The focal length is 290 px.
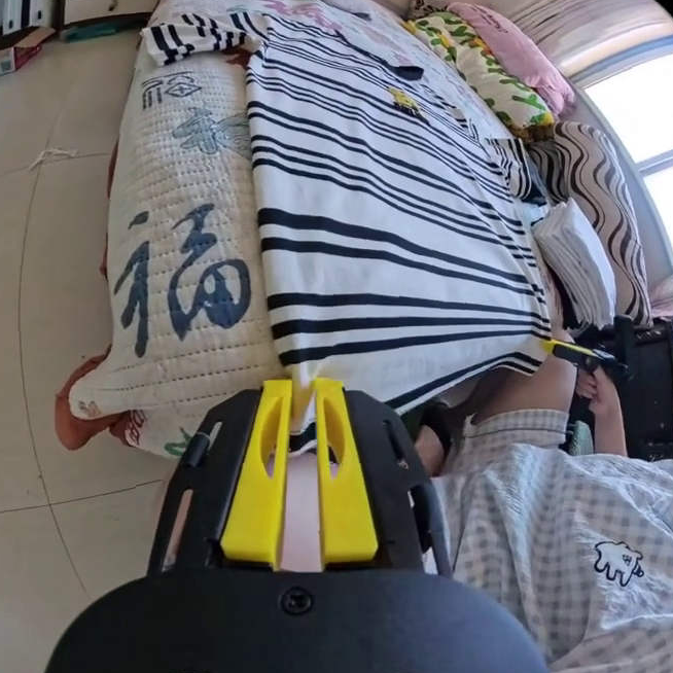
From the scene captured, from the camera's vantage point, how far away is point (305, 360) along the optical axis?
0.19 metres

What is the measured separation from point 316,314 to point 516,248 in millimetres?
514

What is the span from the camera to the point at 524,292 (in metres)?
0.48

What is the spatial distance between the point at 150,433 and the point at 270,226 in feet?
0.80

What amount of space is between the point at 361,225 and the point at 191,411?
8.43 inches

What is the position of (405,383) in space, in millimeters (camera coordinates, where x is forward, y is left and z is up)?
(274, -68, -44)

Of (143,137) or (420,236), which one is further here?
(420,236)

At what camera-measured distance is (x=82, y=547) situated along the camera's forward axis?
1.302 feet

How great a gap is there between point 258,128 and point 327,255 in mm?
153

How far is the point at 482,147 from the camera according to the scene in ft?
2.12

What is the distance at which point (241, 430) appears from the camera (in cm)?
8.8

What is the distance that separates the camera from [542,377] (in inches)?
23.81

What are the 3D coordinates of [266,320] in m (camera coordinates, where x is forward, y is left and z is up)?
(0.194, 0.048, 0.011)

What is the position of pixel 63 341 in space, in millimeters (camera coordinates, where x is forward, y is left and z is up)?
(492, 643, 12)

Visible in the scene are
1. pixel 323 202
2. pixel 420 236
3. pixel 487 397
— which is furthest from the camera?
pixel 487 397

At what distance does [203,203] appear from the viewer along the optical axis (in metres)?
0.20

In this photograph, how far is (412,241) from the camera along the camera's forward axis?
303 millimetres

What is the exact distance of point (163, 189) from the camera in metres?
0.20

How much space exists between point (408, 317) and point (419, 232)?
0.12 metres

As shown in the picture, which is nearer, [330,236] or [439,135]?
[330,236]

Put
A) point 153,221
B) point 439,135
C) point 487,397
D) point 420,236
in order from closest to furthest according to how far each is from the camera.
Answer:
point 153,221 < point 420,236 < point 439,135 < point 487,397

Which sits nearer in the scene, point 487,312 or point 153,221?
point 153,221

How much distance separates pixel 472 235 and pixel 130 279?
1.451 ft
